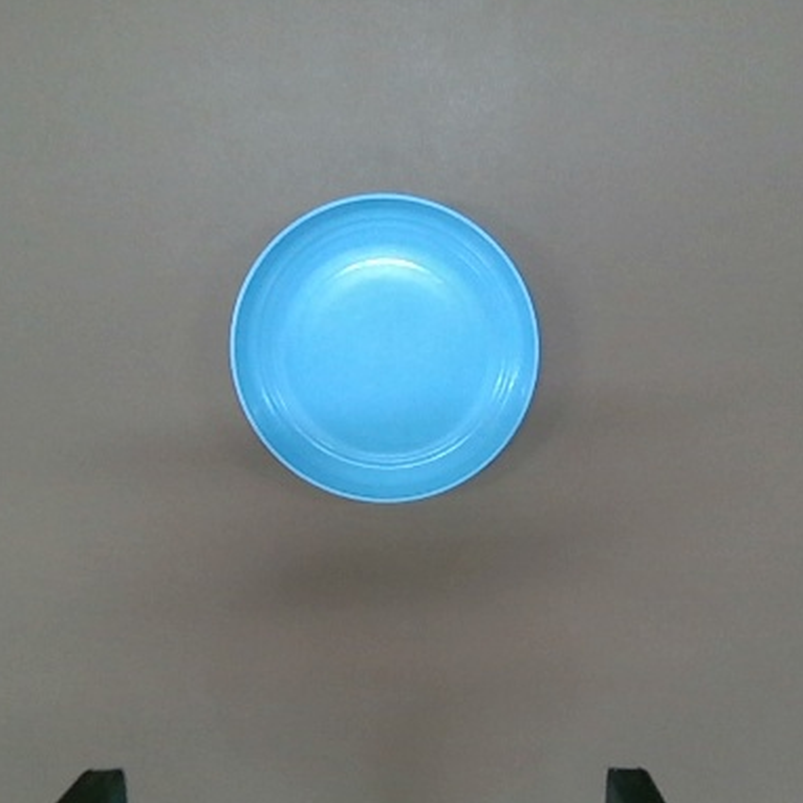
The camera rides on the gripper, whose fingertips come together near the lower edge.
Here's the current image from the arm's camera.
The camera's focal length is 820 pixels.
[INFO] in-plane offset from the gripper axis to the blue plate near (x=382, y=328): Left 1 centimeter, up 13 centimeters.
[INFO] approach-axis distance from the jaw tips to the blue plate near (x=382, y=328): 38 centimeters.
